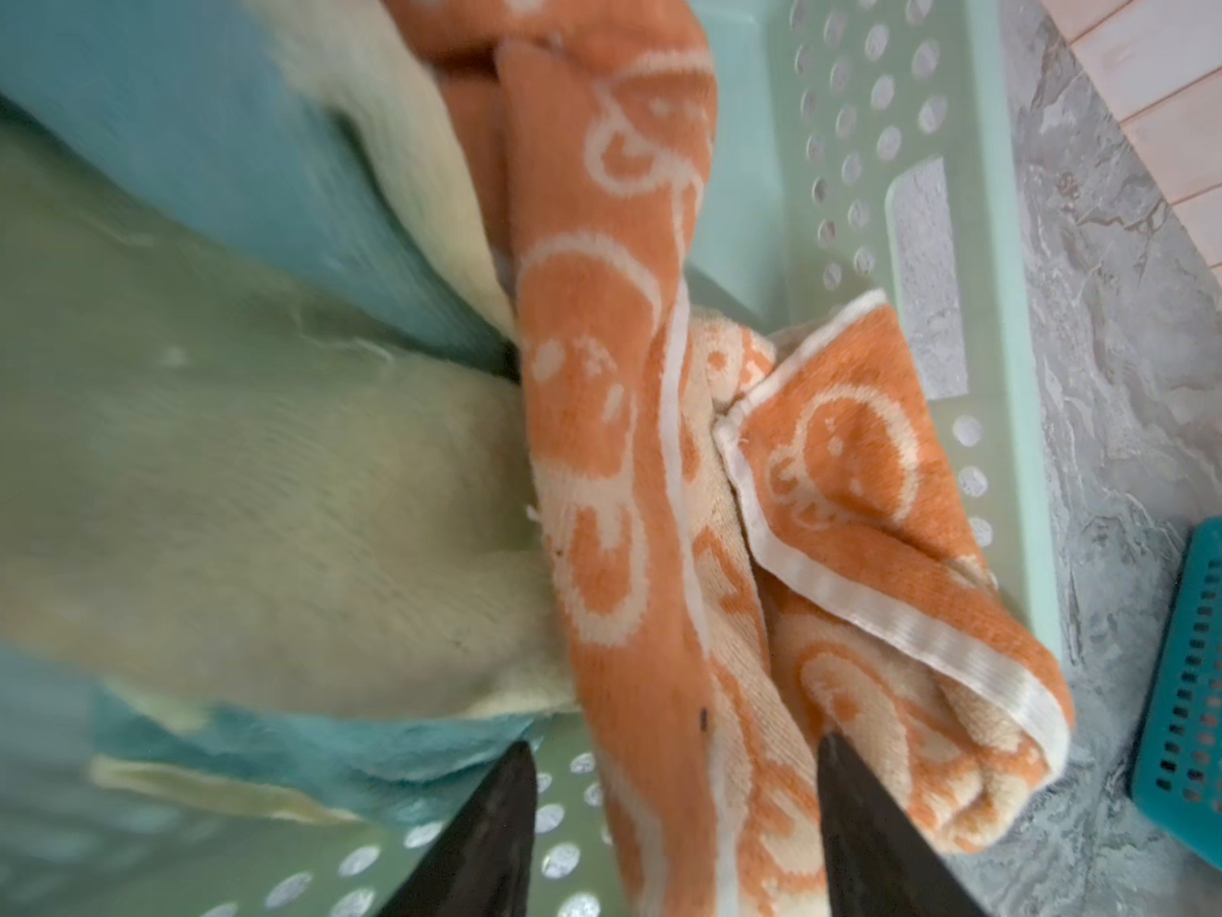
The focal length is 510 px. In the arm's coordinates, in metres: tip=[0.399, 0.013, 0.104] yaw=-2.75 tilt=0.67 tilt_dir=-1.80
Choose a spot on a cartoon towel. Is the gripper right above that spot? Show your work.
Cartoon towel: pixel (615, 445)
Going straight down, the gripper lands at: (671, 768)
Error right in the image ~ -0.012 m
Error up in the image ~ 0.055 m
Image right, in the arm's axes = (cos(yaw), sin(yaw)) = (cos(-2.75), sin(-2.75)) = (-0.924, -0.382)
Image up, in the arm's axes = (-sin(yaw), cos(yaw)) = (0.382, -0.924)
Move = error right * image right + error up * image up = -0.012 * (-0.924, -0.382) + 0.055 * (0.382, -0.924) = (0.032, -0.046) m
New position = tip + move = (0.399, 0.013) + (0.032, -0.046) = (0.431, -0.033) m
Distance to move = sqrt(0.032**2 + (-0.046)**2) = 0.056 m
Lined up (within 0.02 m)? 0.056 >= 0.02, so no
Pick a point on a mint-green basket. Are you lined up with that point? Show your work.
Mint-green basket: pixel (1005, 399)
Going straight down, the gripper lands at: (671, 768)
Error right in the image ~ 0.115 m
Error up in the image ~ 0.075 m
Image right, in the arm's axes = (cos(yaw), sin(yaw)) = (cos(-2.75), sin(-2.75)) = (-0.924, -0.382)
Image up, in the arm's axes = (-sin(yaw), cos(yaw)) = (0.382, -0.924)
Move = error right * image right + error up * image up = 0.115 * (-0.924, -0.382) + 0.075 * (0.382, -0.924) = (-0.078, -0.113) m
New position = tip + move = (0.399, 0.013) + (-0.078, -0.113) = (0.321, -0.100) m
Distance to move = sqrt((-0.078)**2 + (-0.113)**2) = 0.137 m
Lined up (within 0.02 m)? 0.137 >= 0.02, so no
